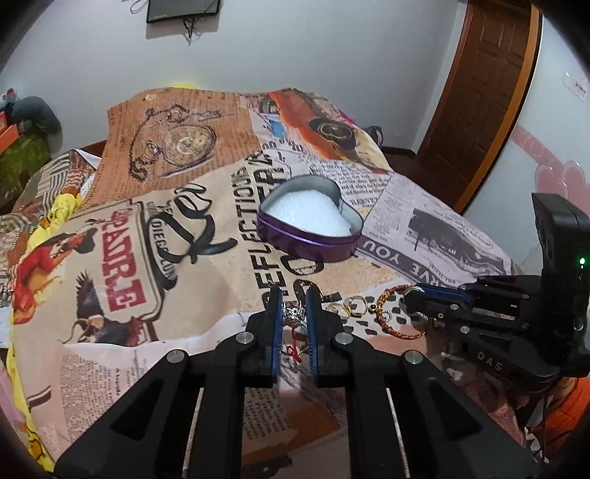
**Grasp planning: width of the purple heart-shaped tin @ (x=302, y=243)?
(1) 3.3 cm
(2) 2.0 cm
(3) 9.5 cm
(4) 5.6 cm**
(3)

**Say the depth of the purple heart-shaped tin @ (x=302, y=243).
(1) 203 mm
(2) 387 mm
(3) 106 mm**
(1)

